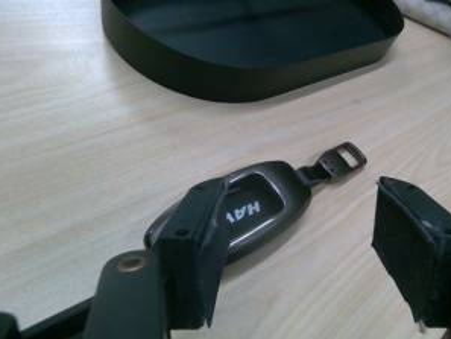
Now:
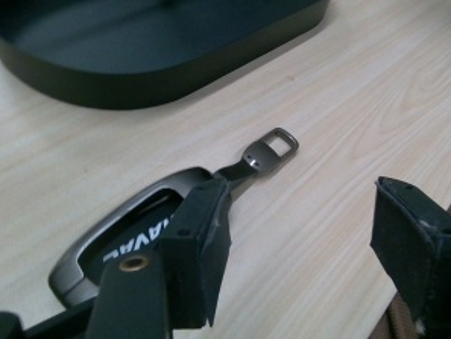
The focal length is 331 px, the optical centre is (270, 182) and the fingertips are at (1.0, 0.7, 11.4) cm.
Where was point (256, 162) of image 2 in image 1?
[332, 168]
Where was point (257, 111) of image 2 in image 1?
[328, 124]
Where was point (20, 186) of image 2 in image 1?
[116, 150]
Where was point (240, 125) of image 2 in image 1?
[314, 133]
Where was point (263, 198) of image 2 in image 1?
[334, 203]
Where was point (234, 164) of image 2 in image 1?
[312, 166]
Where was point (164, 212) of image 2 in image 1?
[246, 197]
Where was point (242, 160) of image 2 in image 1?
[318, 164]
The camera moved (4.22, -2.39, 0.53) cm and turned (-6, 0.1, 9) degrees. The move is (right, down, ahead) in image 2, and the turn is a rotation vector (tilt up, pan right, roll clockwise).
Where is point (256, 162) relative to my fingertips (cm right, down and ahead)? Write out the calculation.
Same point in image 1: (332, 168)
Lens distortion: small
Without the rotation = (332, 168) rotated by (6, -0.1, -9) degrees = (326, 124)
Shift in x = 326 - 256 = 70 px
Pixels from centre = 326 - 270 = 56 px
Depth = (focal length × move right - pixels from centre × move ahead) / shift = (331 × 4.22 - 56 × 0.53) / 70 = (1396.82 - 29.68) / 70 = 1367.14 / 70 = 19.5 cm
Right of the camera = (x - centre x) × depth / focal length = (256 - 270) × 19.5 / 331 = -0.8 cm
Down from the camera = (y - centre y) × depth / focal length = (162 - 182) × 19.5 / 331 = -1.2 cm
From the fingertips = (right, down, depth) - fingertips = (-0.8, -1.2, 19.5) - (1.0, 0.7, 11.4) = (-1.8, -1.9, 8.1) cm
Between the fingers? no
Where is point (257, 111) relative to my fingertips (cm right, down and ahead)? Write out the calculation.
Same point in image 1: (328, 124)
Lens distortion: small
Without the rotation = (328, 124) rotated by (6, -0.1, -9) degrees = (316, 79)
Shift in x = 316 - 257 = 59 px
Pixels from centre = 316 - 270 = 46 px
Depth = (focal length × move right - pixels from centre × move ahead) / shift = (331 × 4.22 - 46 × 0.53) / 59 = (1396.82 - 24.38) / 59 = 1372.44 / 59 = 23.3 cm
Right of the camera = (x - centre x) × depth / focal length = (257 - 270) × 23.3 / 331 = -0.9 cm
Down from the camera = (y - centre y) × depth / focal length = (111 - 182) × 23.3 / 331 = -5.0 cm
From the fingertips = (right, down, depth) - fingertips = (-0.9, -5.0, 23.3) - (1.0, 0.7, 11.4) = (-1.9, -5.7, 11.9) cm
Between the fingers? no
